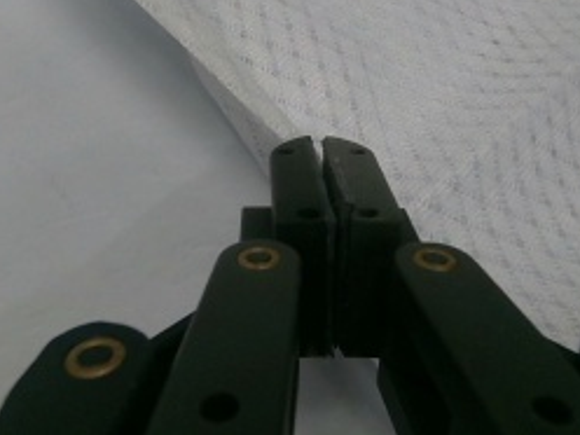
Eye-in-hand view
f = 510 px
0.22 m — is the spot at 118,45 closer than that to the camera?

yes

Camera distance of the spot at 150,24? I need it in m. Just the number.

0.122

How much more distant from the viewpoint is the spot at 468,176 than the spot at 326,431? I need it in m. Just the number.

0.020

